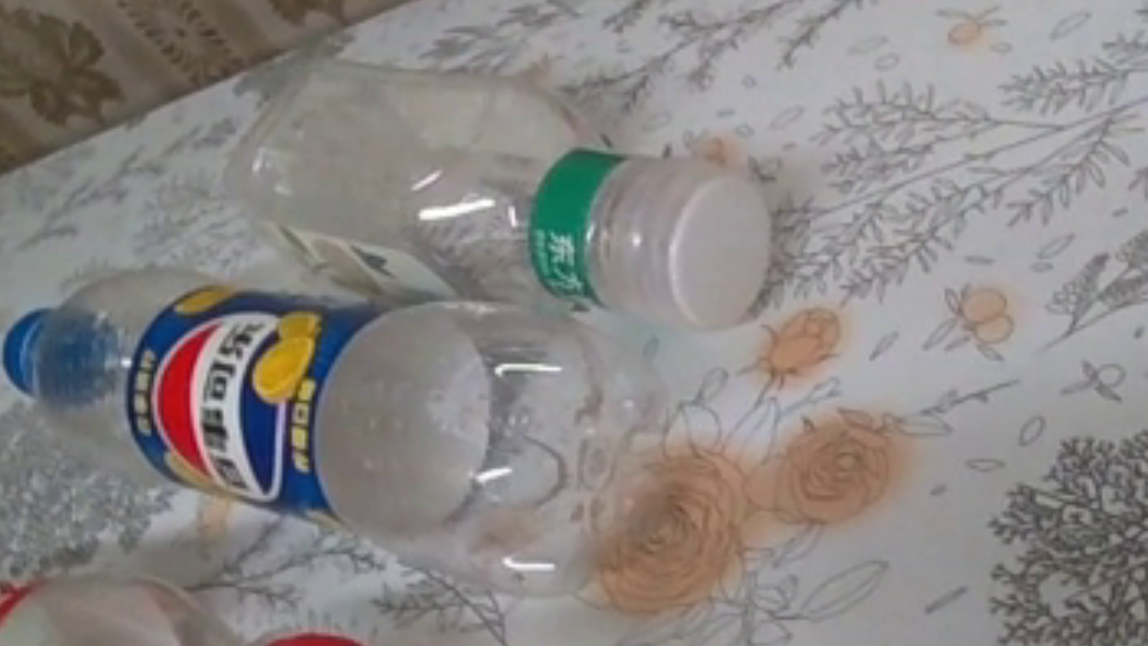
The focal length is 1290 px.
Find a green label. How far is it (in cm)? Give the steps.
Position in the image: (572, 188)
Edges: (554, 293), (584, 152)
Size in pixels = sqrt((584 - 554)^2 + (293 - 152)^2) = 144 px
True size: about 3.5 cm
Depth = focal length * true size / size in pixels = 1290 * 3.5 / 144 = 31.4 cm
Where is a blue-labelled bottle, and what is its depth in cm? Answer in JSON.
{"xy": [460, 434], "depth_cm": 26.6}
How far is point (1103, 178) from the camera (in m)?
0.304
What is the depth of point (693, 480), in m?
0.306
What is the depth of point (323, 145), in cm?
35.3
